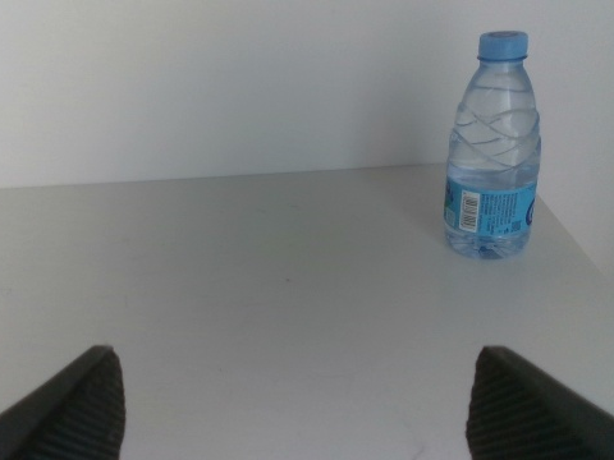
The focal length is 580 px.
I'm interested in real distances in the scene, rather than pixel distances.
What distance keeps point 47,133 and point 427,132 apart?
41.1 centimetres

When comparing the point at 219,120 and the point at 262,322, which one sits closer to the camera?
the point at 262,322

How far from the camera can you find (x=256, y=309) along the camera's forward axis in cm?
41.7

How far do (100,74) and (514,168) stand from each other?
1.338 ft

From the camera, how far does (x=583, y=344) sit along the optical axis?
373 mm

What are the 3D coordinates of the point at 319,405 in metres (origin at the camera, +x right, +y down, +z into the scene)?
(0.007, 0.100, 0.330)

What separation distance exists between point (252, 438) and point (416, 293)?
0.175 m

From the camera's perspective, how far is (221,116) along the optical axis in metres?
0.611

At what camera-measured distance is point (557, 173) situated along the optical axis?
0.659 metres

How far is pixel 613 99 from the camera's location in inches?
24.32

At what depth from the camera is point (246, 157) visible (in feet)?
2.094

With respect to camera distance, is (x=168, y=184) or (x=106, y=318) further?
(x=168, y=184)

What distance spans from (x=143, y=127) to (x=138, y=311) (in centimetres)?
26.2

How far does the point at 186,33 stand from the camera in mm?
565

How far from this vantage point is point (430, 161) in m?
0.651

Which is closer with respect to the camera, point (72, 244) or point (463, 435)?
point (463, 435)

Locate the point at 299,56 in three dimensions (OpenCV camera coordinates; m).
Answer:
(-0.007, -0.174, 0.583)
